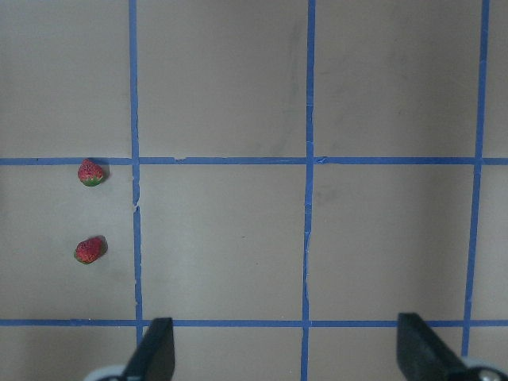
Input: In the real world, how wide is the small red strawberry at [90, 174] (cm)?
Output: 3 cm
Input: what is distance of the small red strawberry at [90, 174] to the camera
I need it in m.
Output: 0.49 m
